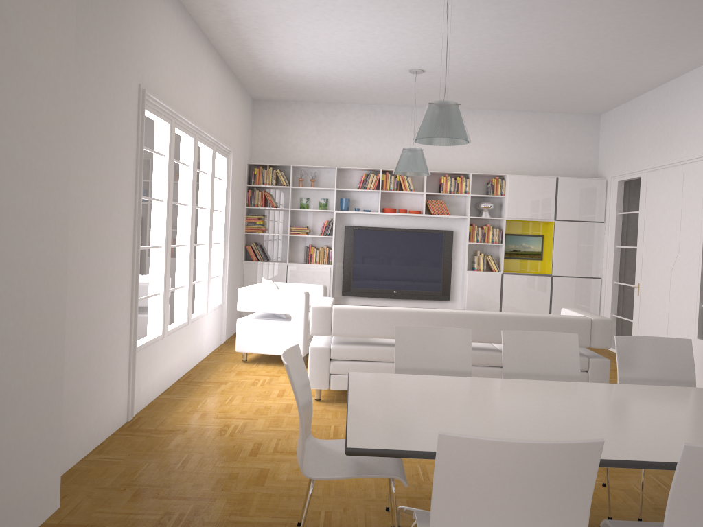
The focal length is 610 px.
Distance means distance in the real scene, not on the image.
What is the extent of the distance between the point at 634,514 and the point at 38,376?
3206mm

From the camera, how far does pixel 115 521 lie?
3028 mm

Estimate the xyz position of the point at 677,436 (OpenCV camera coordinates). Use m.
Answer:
(1.32, 0.75, 2.47)

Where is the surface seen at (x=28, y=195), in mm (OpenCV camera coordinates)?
(-1443, -248, 2719)

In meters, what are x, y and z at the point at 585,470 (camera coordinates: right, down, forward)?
(0.68, 0.63, 1.76)

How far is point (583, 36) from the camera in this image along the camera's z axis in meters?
5.89

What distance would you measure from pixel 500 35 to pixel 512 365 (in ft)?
11.9

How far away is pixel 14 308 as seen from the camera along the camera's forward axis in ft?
8.67

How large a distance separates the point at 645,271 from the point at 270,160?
552 centimetres

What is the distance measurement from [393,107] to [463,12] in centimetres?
401

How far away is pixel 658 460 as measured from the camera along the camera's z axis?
2.17 m

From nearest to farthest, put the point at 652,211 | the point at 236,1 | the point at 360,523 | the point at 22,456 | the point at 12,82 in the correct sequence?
the point at 12,82 → the point at 22,456 → the point at 360,523 → the point at 236,1 → the point at 652,211

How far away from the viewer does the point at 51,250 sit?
2.94 m

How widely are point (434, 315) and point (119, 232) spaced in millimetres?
2636

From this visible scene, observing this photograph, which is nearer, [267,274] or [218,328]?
[218,328]

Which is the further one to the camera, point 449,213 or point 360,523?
point 449,213

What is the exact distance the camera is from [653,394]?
10.3ft

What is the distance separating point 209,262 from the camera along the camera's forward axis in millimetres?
6982

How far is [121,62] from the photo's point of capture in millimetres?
4159

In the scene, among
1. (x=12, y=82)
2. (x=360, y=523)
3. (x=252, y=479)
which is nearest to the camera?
(x=12, y=82)

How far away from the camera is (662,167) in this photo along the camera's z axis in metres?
7.40

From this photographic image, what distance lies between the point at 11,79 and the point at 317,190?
6.86 meters
